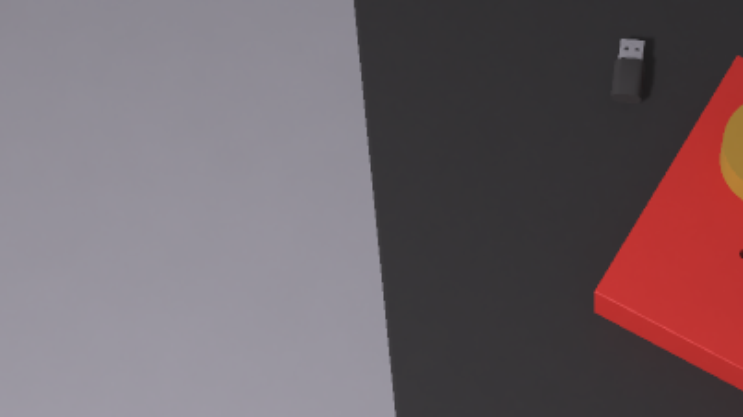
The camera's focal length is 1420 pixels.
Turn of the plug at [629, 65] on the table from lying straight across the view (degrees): 80
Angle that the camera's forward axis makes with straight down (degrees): 26
